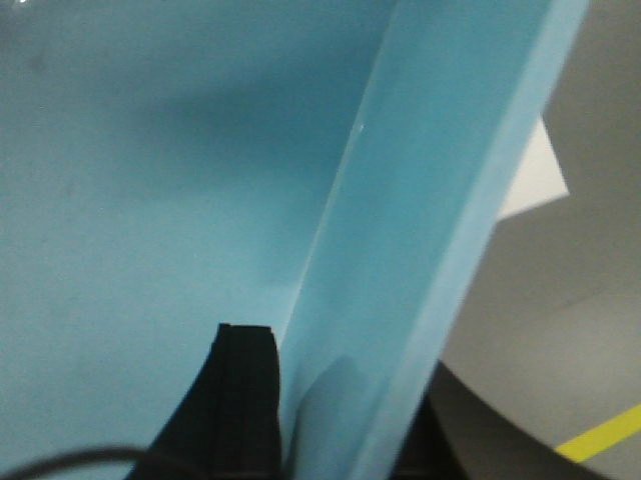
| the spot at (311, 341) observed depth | 13.3 centimetres. |
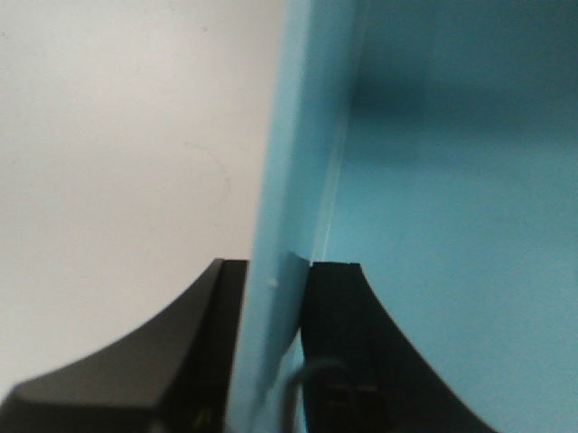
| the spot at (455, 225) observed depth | 20.5 centimetres. |
